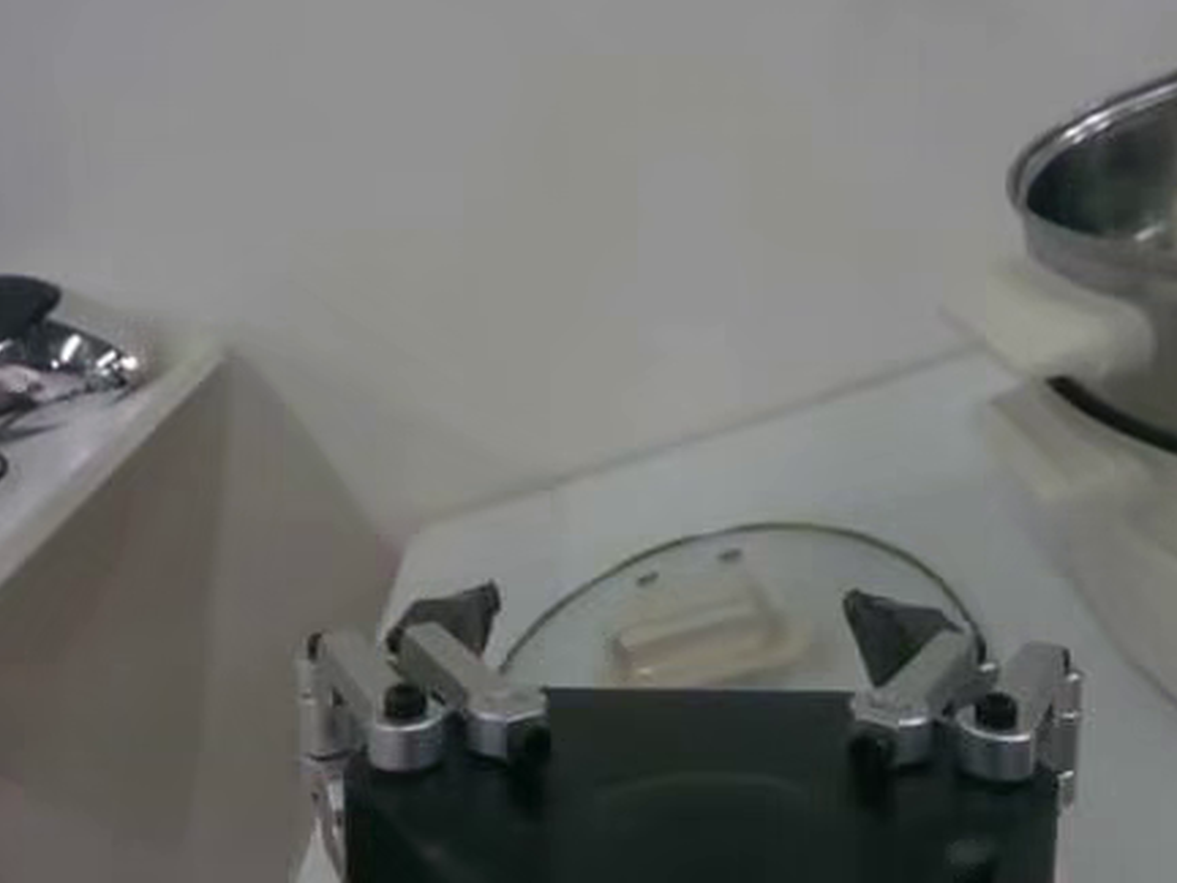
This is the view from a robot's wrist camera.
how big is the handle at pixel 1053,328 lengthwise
about 7 cm
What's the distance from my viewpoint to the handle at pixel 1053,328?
about 31 cm
